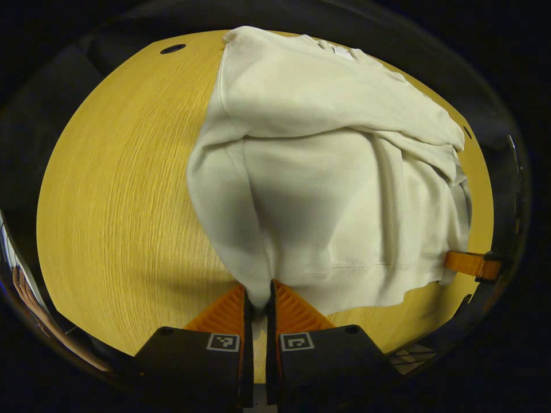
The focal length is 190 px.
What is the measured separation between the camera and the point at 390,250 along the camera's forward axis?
0.174 m

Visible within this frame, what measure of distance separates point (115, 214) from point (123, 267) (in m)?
0.063

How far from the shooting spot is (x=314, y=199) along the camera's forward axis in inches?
6.30

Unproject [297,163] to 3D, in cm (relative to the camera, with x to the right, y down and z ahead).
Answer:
(2.0, -4.3, 15.7)

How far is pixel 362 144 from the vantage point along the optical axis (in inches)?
7.02

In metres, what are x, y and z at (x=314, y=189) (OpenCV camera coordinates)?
(0.035, -0.017, 0.160)

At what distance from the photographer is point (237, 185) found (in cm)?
14.9

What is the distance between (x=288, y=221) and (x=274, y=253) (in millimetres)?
35

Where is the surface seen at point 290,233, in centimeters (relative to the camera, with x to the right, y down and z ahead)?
(1.3, 2.7, 15.7)

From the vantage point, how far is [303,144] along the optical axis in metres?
0.160

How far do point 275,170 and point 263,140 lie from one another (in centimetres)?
3.4

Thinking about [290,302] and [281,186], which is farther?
[281,186]

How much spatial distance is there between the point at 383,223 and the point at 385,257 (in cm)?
4.5

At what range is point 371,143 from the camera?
183 mm

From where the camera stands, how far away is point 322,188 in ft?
0.529

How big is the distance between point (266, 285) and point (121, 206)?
0.165 m

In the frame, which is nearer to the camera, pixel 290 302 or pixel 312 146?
pixel 290 302

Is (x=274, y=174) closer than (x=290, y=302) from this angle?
No

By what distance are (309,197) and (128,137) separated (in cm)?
21.0

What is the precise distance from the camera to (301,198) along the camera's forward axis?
159mm

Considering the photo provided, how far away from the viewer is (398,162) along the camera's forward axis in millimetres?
173
